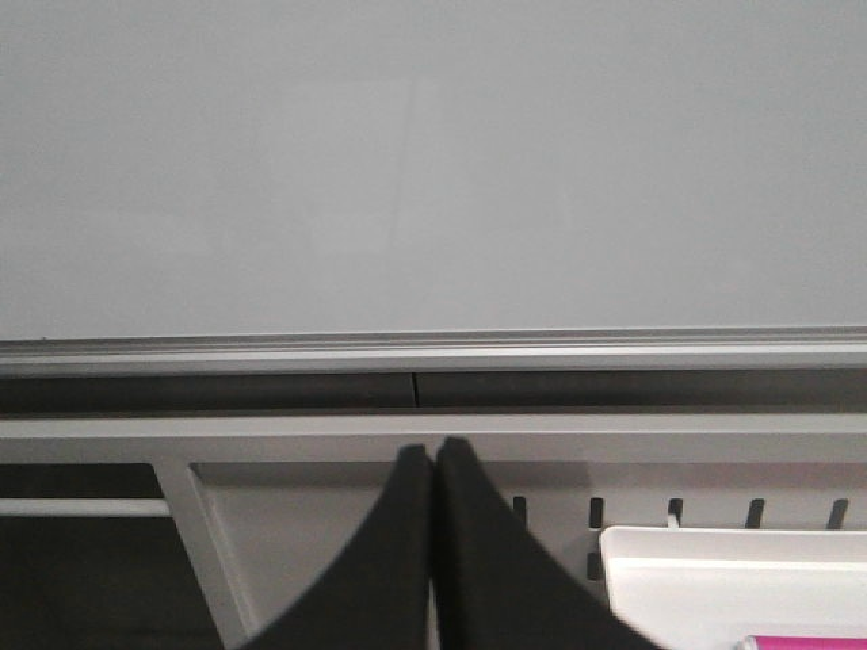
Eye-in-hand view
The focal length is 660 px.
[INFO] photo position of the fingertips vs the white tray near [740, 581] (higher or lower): Higher.
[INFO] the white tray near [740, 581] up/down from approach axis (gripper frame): Down by 18.7 centimeters.
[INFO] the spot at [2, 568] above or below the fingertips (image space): Below.
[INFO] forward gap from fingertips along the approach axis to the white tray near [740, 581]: 18.0 centimeters.
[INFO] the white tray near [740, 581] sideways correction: Right by 16.1 centimeters.
